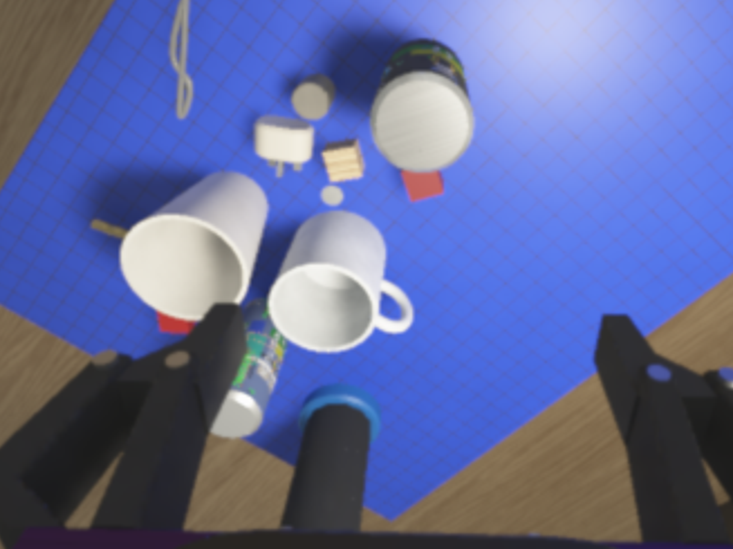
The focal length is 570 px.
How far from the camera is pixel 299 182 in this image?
1.684 ft

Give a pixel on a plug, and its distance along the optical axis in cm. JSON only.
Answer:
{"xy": [283, 142], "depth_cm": 46.0}

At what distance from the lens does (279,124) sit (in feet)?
1.517

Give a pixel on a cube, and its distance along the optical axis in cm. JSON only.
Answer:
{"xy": [422, 184], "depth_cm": 47.0}

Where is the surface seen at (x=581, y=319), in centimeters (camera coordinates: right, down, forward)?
(22.2, 4.5, 56.4)

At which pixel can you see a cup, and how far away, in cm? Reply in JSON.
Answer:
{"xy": [193, 254], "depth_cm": 51.1}

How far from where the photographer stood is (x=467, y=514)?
6.426 ft

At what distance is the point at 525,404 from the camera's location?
0.635 m

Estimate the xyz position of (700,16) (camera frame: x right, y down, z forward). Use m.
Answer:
(0.260, -0.200, 0.397)

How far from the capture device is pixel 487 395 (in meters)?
0.633

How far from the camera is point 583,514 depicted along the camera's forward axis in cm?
191.2

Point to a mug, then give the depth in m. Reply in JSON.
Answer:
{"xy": [330, 294], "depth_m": 0.559}

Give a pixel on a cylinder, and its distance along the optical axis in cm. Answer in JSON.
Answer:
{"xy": [312, 97], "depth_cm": 43.5}

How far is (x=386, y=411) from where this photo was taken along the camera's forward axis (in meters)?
0.659

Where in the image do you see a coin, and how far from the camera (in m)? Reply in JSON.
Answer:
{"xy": [332, 196], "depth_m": 0.515}

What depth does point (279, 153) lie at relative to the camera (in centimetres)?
46.5
